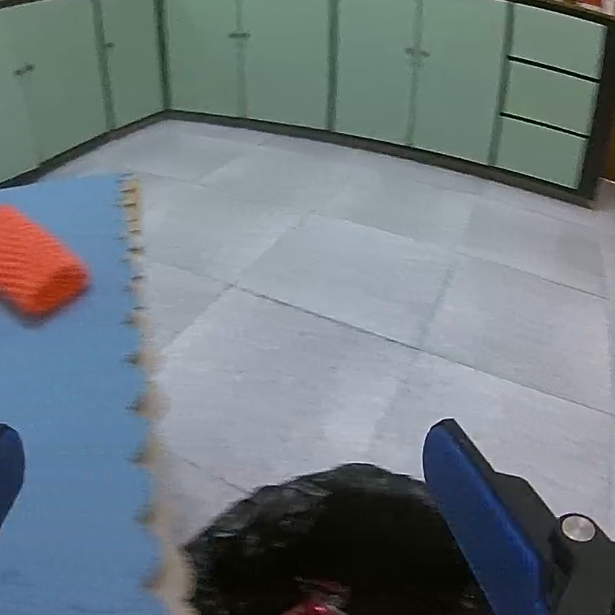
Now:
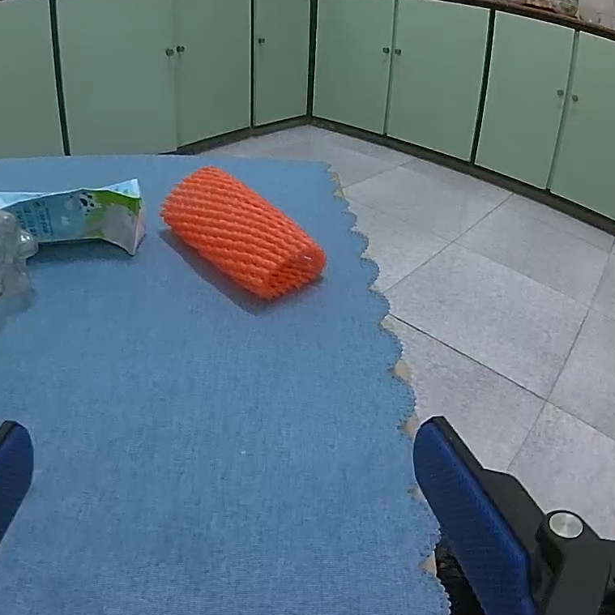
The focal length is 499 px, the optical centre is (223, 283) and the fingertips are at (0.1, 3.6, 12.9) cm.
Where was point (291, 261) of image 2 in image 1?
[57, 278]
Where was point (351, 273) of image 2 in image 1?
[112, 277]
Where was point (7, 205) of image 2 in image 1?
out of view
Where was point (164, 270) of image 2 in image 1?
out of view
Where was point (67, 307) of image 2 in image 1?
out of view
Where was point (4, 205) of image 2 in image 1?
out of view
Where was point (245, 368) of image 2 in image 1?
[18, 377]
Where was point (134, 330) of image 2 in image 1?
out of view
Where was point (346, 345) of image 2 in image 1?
[98, 343]
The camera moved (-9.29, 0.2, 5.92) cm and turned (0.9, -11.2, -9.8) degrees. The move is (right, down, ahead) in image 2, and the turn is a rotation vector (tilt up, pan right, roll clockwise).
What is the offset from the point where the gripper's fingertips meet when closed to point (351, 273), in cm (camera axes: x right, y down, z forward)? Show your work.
Same point in image 1: (112, 277)
Lens distortion: small
With the camera's turn undone = (112, 277) rotated by (-0.9, 11.2, 9.8) degrees = (213, 275)
Shift in x = 213 − 351 = -138 px
Pixels from centre = 213 − 223 = -10 px
Depth = (focal length × move right − pixels from centre × move ahead) / shift = (499 × (-9.29) − (-10) × 5.92) / (-138) = (-4635.71 − (-59.2)) / (-138) = -4576.51 / (-138) = 33.2 cm
Right of the camera ≈ 8.7 cm
Down from the camera ≈ -0.7 cm
Offset = (right, down, depth) − fingertips = (8.7, -0.7, 33.2) − (0.1, 3.6, 12.9) = (8.6, -4.3, 20.3) cm
If I closed now, would that point be between the fingertips? no
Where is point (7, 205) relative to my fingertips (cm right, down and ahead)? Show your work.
Same point in image 1: out of view, so can't triangulate
Depth by eye ≈ 32.7 cm
Right of the camera ≈ -15.3 cm
Down from the camera ≈ -5.5 cm
Offset = (right, down, depth) − fingertips = (-15.3, -5.5, 32.7) − (0.1, 3.6, 12.9) = (-15.4, -9.1, 19.8) cm
If I closed now, would that point be between the fingertips? no
